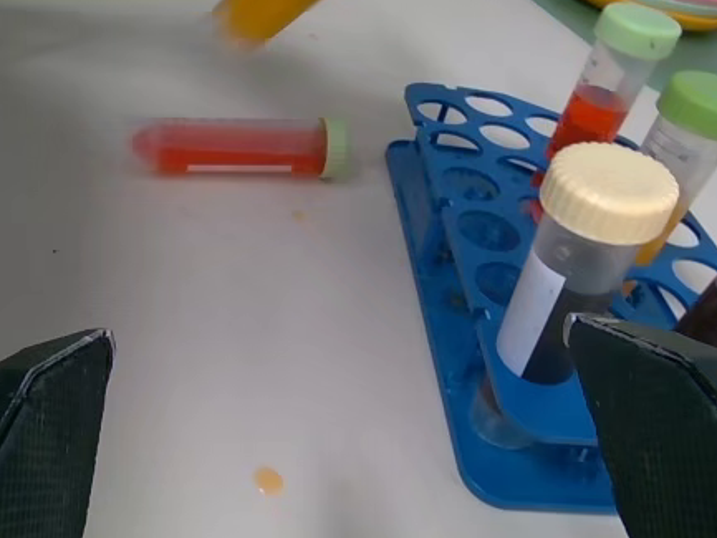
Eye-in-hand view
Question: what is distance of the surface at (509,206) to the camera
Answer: 30.2 cm or so.

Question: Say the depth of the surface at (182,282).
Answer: Somewhere near 28.3 cm.

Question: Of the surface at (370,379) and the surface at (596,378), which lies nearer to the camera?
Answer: The closer one is the surface at (596,378).

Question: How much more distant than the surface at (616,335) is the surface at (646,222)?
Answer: Looks like 8.4 cm.

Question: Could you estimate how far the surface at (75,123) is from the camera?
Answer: Its depth is about 35.7 cm.

